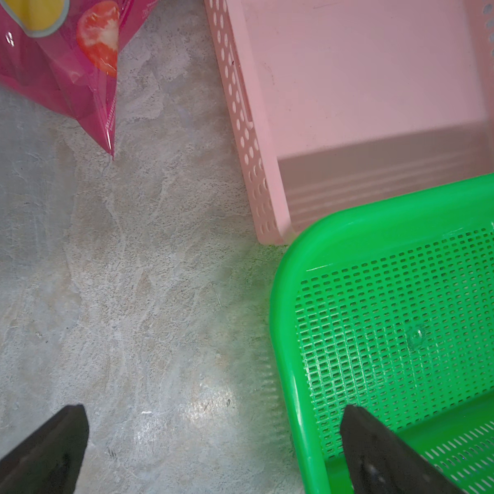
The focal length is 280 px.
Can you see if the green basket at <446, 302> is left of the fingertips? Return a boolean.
false
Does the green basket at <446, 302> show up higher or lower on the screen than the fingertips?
higher
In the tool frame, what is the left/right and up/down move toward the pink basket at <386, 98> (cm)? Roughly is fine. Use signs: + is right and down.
+18, -10
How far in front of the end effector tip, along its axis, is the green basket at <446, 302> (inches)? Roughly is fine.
7
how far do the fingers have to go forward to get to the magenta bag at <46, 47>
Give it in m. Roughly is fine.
0.12
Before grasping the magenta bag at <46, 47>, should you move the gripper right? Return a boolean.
false
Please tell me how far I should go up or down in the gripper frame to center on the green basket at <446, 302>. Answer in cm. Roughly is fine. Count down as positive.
+9
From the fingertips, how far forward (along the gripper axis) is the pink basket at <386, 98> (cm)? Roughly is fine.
27
